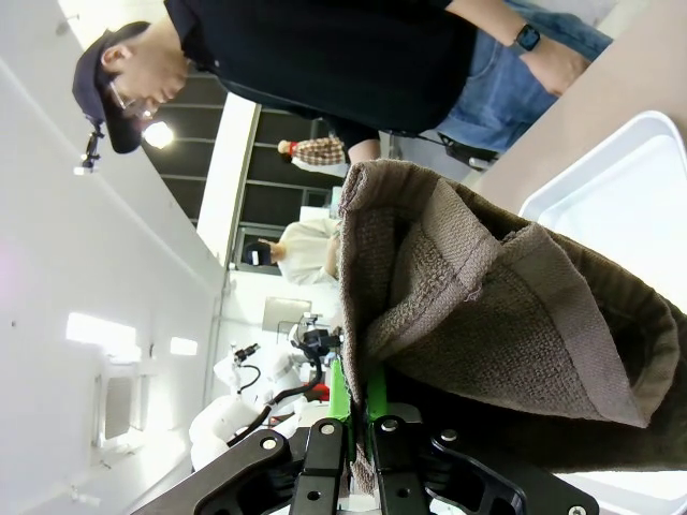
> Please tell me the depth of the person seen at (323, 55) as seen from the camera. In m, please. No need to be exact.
~0.57 metres
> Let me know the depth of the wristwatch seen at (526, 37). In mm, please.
~464 millimetres
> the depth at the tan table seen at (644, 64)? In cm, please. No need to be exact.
~27 centimetres
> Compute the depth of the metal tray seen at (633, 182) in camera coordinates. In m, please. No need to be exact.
~0.31 metres
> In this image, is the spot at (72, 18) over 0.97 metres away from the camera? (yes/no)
yes
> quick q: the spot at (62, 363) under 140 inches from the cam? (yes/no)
yes
